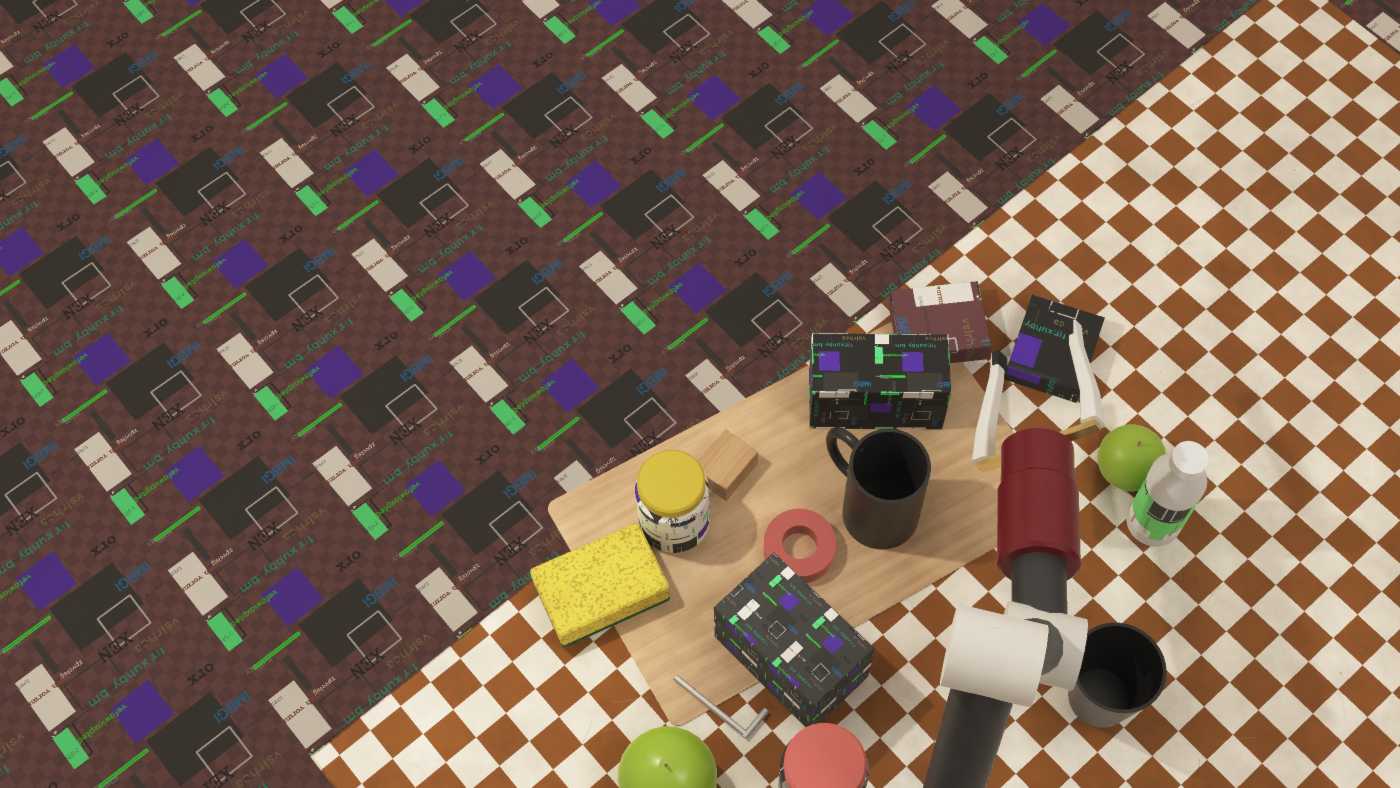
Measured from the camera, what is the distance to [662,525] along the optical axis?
1500 mm

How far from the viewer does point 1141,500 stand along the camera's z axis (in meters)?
1.513

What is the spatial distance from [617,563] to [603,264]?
1.232m

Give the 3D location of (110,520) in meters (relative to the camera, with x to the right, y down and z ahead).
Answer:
(-0.859, 0.184, 2.527)

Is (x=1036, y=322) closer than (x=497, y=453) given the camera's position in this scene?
Yes

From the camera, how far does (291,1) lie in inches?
115.72

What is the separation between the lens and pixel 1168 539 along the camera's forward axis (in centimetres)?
154.6

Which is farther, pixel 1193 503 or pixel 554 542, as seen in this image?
pixel 554 542

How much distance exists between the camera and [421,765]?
1.484 m

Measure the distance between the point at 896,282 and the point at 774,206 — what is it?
233 mm

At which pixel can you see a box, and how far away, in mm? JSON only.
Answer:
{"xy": [1050, 348], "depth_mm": 1618}

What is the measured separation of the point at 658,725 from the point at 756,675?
0.311 feet

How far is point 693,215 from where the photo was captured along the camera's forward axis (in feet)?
8.979

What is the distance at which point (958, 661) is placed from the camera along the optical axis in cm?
110.7

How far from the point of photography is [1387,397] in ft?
5.311

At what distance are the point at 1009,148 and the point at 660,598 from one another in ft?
4.848

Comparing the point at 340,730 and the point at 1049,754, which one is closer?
the point at 1049,754

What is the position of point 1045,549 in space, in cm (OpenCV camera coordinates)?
(26.4, 11.9, 132.3)
